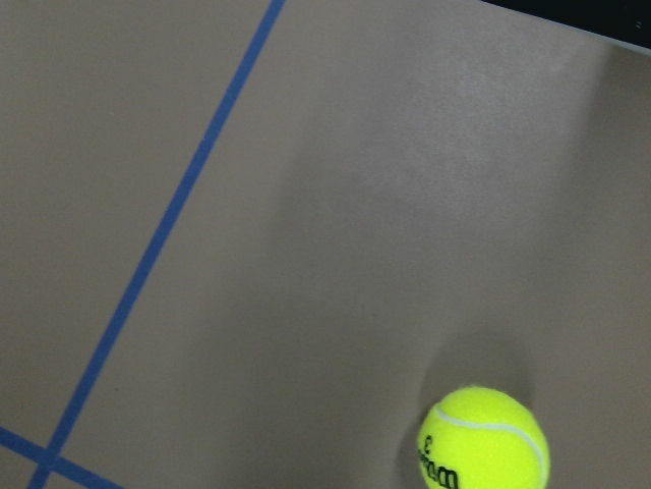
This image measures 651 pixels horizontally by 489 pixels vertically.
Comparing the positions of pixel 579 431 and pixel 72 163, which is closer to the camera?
pixel 579 431

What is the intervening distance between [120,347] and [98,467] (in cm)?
7.6

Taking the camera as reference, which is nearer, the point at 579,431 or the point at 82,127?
the point at 579,431

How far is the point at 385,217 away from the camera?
1.037 feet

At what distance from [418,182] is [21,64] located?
0.304m

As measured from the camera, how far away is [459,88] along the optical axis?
1.071ft

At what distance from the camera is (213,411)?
302 mm

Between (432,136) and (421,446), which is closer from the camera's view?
(421,446)

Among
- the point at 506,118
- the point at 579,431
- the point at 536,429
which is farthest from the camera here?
the point at 506,118

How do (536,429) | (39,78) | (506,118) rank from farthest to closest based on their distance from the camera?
(39,78)
(506,118)
(536,429)

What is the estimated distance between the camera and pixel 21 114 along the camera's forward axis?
34.0cm

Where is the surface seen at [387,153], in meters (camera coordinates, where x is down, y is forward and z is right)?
(-0.061, 0.322, 0.042)

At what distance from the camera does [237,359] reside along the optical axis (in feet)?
1.006

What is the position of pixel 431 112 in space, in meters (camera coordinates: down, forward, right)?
(-0.090, 0.325, 0.073)

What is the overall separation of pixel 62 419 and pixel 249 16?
12.04 inches

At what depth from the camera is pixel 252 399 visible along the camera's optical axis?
0.302 m

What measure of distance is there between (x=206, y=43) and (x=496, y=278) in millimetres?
262

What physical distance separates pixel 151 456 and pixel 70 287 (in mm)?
125

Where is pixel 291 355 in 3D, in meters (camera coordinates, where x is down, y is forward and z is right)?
(0.073, 0.305, -0.022)

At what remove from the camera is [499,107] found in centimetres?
32.3

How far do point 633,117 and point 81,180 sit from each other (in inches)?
15.10

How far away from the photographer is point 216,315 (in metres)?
0.312

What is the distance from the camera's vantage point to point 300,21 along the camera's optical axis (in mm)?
340
